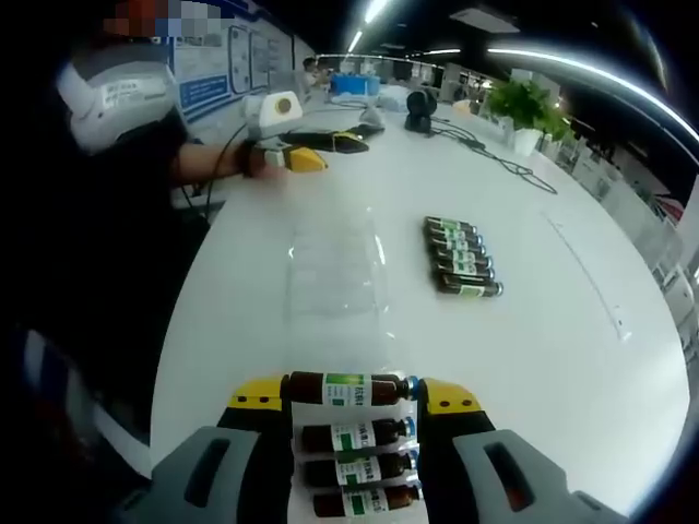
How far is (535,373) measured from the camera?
153 mm

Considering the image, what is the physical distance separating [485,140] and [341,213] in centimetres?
75.7

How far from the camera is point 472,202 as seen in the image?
333 millimetres

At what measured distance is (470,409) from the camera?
0.230 feet

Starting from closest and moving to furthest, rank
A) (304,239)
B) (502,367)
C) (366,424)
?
(366,424)
(502,367)
(304,239)

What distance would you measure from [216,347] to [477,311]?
237 millimetres

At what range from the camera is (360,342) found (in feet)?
0.578

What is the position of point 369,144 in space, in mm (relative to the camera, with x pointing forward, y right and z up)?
(478, 19, 289)

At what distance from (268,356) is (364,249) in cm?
14.3

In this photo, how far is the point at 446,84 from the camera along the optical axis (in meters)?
4.051

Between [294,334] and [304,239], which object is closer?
[294,334]

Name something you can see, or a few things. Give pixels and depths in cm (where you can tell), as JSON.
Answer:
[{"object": "clear box", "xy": [334, 262]}, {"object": "foremost bottle", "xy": [347, 389], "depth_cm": 9.3}]

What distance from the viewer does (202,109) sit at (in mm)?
1453

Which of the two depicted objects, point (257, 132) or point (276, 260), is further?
point (257, 132)

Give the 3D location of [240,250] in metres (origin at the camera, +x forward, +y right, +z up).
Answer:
(0.235, -0.136, 0.022)

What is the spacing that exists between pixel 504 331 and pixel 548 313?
7.9cm

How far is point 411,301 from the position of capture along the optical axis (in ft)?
0.670

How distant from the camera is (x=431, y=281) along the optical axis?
221 mm
